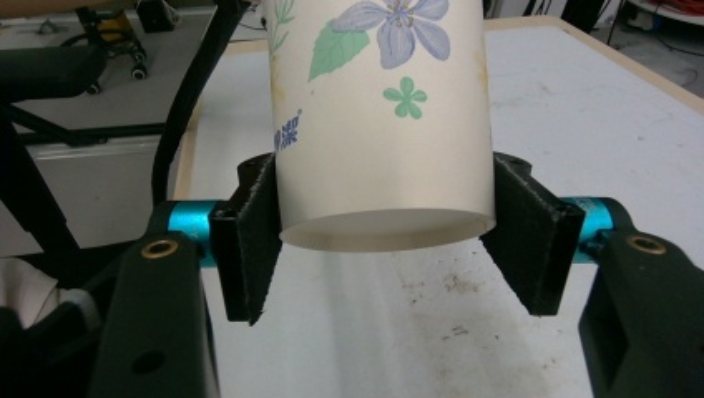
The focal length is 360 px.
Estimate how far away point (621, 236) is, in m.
0.072
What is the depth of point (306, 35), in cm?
7.5
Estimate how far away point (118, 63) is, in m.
1.929
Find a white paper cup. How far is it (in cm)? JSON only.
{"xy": [384, 158], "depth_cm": 7.4}
